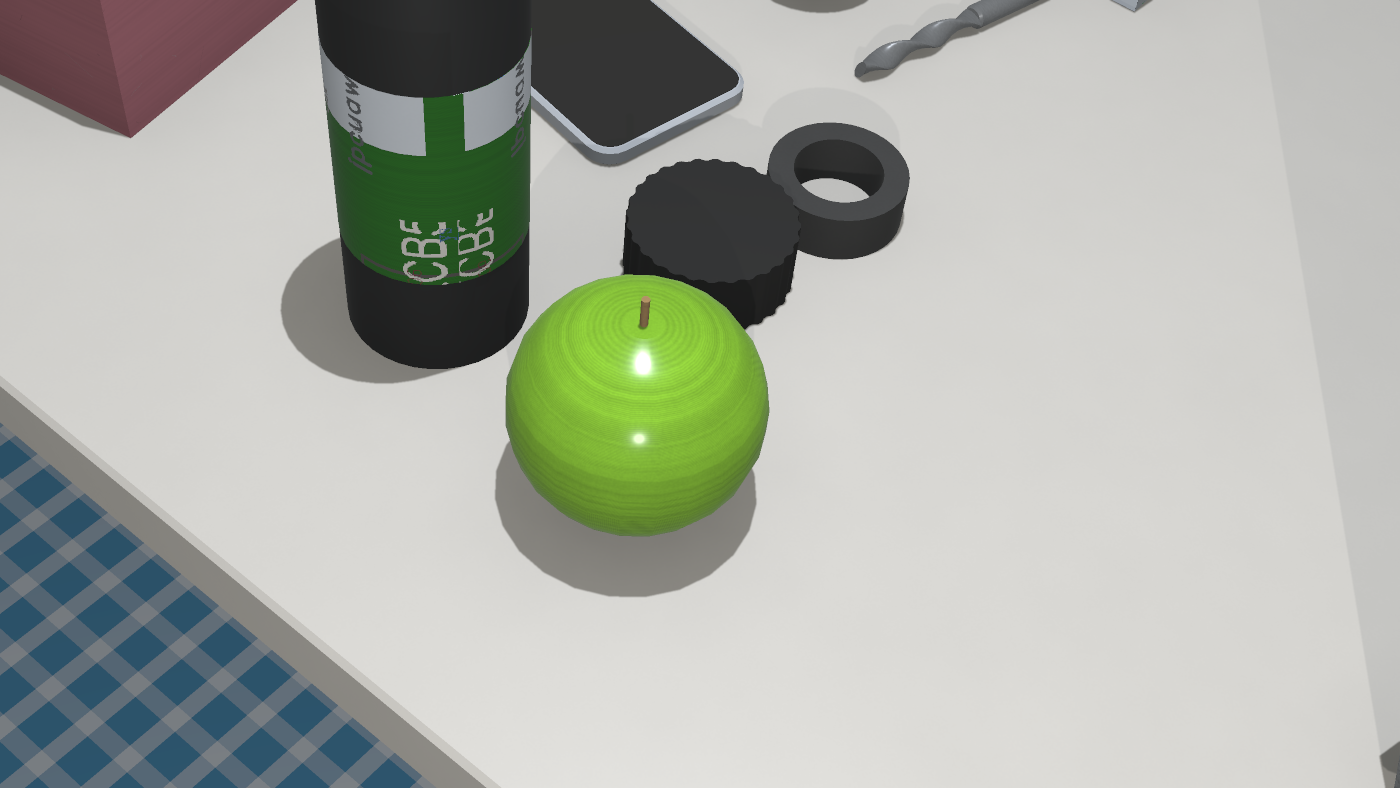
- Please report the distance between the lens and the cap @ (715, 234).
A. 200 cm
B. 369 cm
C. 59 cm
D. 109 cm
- C
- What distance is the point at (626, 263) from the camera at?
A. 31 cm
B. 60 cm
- B
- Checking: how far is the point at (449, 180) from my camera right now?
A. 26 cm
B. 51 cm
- B
